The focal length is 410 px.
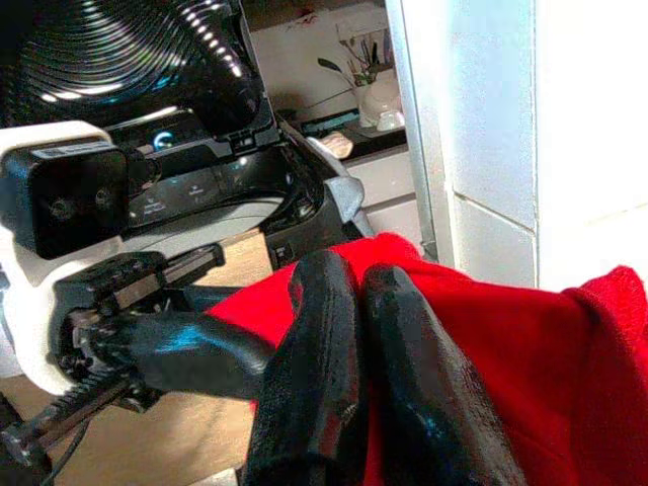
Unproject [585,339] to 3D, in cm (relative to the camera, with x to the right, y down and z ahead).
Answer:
(5.7, 2.2, 9.0)

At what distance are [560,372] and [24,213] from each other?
0.546 feet

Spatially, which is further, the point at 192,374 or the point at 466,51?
the point at 466,51

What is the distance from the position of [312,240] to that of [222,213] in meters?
0.363

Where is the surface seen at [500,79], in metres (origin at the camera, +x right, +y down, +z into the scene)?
(0.114, -0.103, 0.266)

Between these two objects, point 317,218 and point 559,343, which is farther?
point 317,218

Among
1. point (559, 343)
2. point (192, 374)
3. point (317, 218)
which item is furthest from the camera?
point (317, 218)

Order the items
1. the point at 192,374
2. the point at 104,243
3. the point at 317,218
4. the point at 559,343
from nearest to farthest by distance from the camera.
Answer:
1. the point at 559,343
2. the point at 192,374
3. the point at 104,243
4. the point at 317,218

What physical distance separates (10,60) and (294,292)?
0.751 metres

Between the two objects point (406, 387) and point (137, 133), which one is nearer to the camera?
point (406, 387)

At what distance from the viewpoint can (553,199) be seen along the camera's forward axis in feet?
0.873

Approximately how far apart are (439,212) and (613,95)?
0.587ft

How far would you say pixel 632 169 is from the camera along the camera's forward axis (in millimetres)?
264

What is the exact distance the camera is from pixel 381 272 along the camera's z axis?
92 millimetres

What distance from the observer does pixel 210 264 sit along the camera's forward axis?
208mm

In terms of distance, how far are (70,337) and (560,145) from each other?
10.84 inches

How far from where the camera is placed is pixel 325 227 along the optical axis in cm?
47.2

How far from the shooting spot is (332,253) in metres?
0.102

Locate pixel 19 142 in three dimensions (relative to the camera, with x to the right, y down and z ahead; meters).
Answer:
(-0.103, -0.032, 0.138)

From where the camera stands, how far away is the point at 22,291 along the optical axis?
0.153 metres

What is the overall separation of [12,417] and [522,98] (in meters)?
0.571

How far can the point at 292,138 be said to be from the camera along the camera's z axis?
672 millimetres

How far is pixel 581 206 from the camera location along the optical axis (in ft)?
0.885
